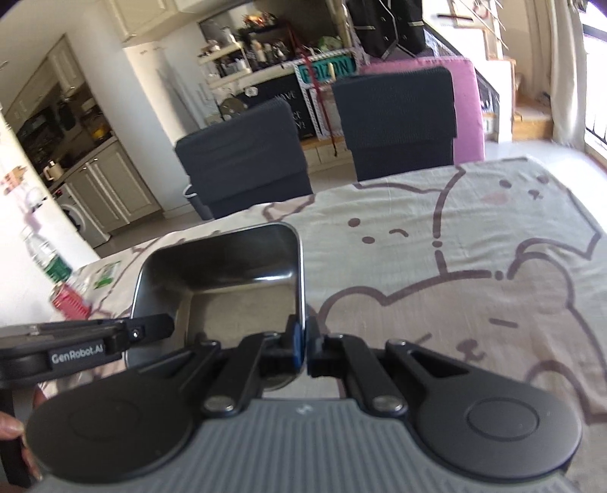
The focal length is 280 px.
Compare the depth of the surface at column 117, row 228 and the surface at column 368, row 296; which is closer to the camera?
The surface at column 368, row 296.
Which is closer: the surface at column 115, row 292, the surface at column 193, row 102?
The surface at column 115, row 292.
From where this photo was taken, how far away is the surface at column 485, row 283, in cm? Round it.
29cm.
